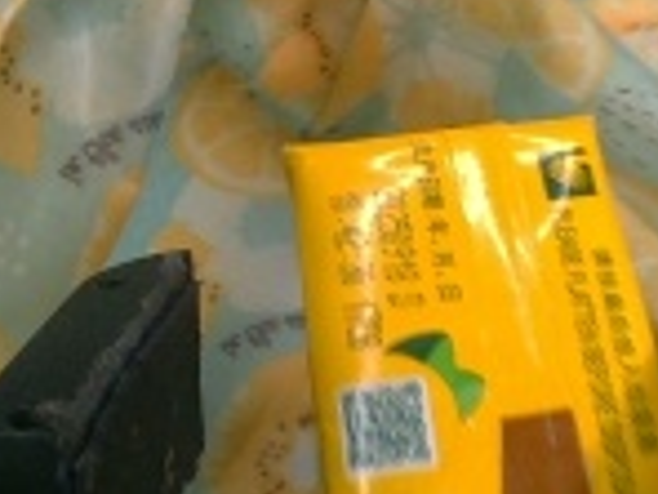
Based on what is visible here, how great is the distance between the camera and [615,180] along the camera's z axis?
0.172 metres

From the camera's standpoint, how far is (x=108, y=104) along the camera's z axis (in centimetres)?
17.4

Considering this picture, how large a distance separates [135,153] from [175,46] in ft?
0.067

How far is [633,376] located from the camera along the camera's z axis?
12.1 centimetres

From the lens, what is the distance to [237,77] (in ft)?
0.735

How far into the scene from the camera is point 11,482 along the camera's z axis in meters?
0.069

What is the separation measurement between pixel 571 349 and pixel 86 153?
9.4 centimetres

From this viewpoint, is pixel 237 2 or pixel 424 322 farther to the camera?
pixel 237 2

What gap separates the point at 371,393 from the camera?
122mm

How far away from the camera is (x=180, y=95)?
249 millimetres

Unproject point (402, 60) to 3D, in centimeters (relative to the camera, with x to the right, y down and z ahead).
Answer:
(1.5, -3.7, 19.3)

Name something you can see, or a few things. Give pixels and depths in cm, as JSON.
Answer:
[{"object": "yellow tissue packet", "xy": [491, 393], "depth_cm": 12.1}]

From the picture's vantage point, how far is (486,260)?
12.8cm

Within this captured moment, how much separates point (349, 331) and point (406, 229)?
0.016 metres

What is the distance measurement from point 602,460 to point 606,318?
0.74 inches

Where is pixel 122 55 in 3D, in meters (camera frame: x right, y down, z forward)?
(-0.036, -0.033, 0.172)
